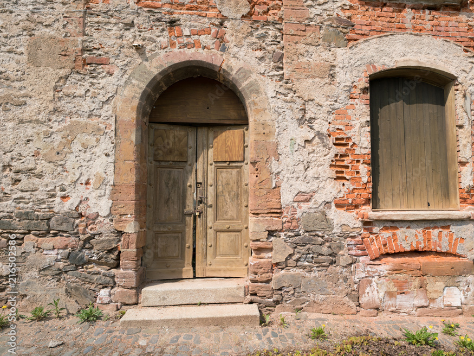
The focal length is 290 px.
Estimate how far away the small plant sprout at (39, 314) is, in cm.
321.5
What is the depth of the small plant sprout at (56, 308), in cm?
328.1
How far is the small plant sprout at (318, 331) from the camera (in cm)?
307.4
